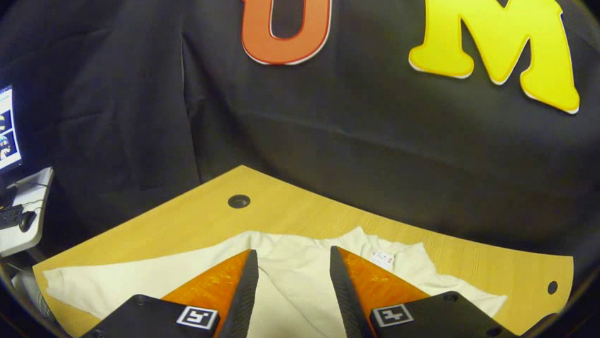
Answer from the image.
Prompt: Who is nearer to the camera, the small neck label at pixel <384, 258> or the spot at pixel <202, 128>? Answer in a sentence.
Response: I'd say the small neck label at pixel <384, 258>.

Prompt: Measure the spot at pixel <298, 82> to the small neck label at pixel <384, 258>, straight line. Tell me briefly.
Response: Around 443 mm, point to point.

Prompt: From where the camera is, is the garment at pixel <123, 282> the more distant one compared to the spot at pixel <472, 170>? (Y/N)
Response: N

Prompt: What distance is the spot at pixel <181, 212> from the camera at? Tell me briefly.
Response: Close to 470 mm.

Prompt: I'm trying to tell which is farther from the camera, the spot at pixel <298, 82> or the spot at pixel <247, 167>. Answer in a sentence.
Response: The more distant is the spot at pixel <247, 167>.

